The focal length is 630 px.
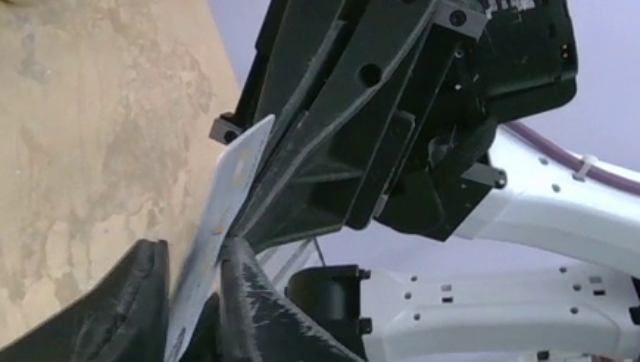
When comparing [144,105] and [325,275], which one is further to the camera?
[144,105]

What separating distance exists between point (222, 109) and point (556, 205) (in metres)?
0.440

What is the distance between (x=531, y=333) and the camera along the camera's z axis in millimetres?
488

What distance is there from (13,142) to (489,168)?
0.311 metres

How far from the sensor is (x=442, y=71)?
251 millimetres

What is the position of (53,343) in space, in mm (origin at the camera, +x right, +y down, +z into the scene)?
(-35, 21, 80)

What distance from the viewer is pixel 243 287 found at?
0.106 metres

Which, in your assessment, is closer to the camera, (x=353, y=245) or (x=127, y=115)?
(x=127, y=115)

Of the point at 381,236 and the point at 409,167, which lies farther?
the point at 381,236

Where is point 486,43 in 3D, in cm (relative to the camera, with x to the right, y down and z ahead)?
(7.5, -6.3, 30.0)

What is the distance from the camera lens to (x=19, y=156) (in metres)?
0.418

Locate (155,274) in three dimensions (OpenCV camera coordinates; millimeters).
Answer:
(-30, 17, 112)

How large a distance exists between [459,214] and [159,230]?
0.292m

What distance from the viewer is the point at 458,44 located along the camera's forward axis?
24.5 cm

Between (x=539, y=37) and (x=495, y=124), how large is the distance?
0.055m

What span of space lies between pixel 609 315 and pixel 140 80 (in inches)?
16.95

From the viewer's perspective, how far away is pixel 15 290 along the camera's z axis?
1.279 feet

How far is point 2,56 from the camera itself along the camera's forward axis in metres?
0.425

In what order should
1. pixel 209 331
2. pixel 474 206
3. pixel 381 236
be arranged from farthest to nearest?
pixel 381 236 > pixel 209 331 > pixel 474 206

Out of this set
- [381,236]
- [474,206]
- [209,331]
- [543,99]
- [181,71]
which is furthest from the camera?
[381,236]

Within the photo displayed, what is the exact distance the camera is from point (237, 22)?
79.4 centimetres

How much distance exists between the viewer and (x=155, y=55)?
24.46 inches

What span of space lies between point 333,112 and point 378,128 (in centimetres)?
3.4
